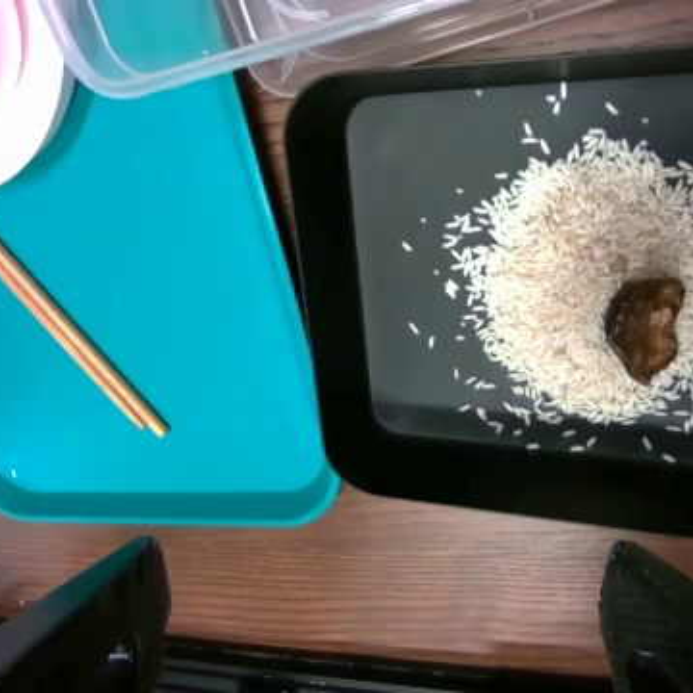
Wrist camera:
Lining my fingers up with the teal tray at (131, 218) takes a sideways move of 5.3 inches left.
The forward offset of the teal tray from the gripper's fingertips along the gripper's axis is 10.1 inches.
